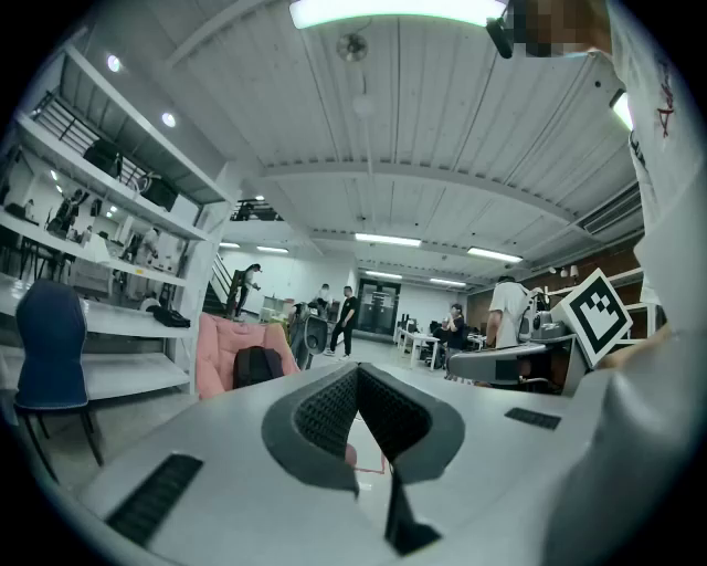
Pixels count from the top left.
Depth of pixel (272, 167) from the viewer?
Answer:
It's 202.2 cm away.
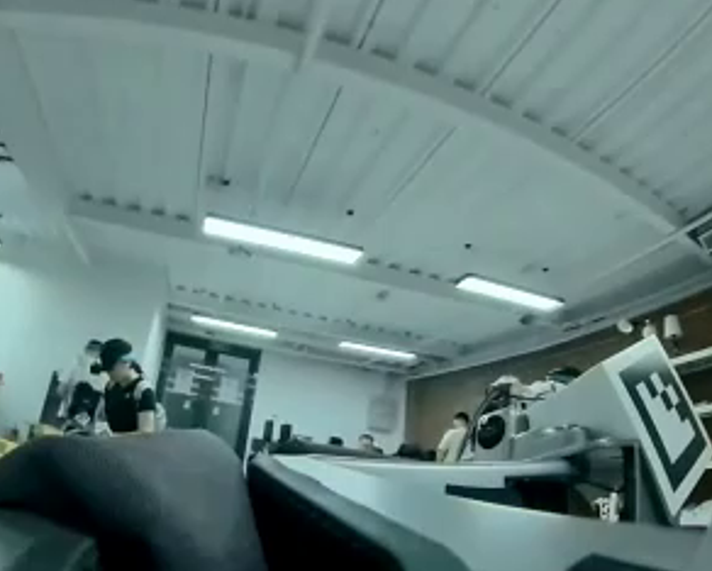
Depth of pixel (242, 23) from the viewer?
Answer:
It's 143.1 cm away.
